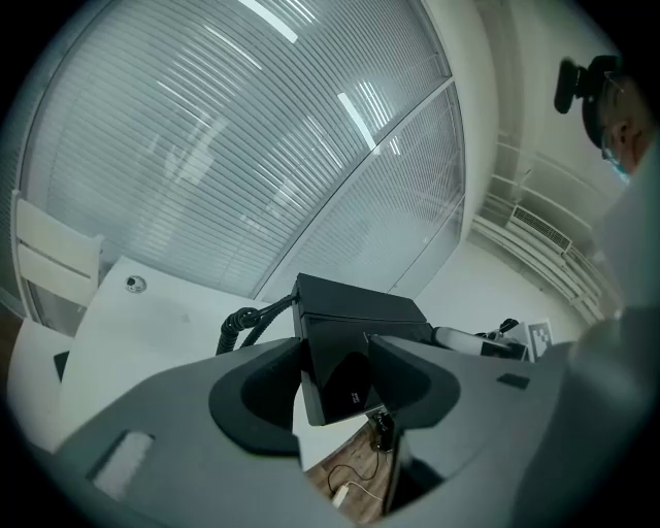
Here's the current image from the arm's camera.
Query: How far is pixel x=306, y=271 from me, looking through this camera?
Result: It's 73.2 centimetres away.
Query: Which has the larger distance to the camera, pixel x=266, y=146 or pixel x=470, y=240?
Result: Pixel x=470, y=240 is the farther one.
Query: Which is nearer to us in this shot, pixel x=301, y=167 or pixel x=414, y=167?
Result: Pretty sure it's pixel x=301, y=167.
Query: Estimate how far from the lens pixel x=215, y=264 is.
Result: The camera is 47.8 centimetres from pixel x=215, y=264.
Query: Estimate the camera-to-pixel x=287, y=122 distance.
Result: I'd estimate 35.5 centimetres.
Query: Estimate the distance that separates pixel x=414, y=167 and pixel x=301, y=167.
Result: Around 63.4 centimetres.
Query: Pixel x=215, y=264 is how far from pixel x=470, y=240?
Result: 309.7 centimetres
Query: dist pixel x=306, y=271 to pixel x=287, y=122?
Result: I'd say 59.2 centimetres.
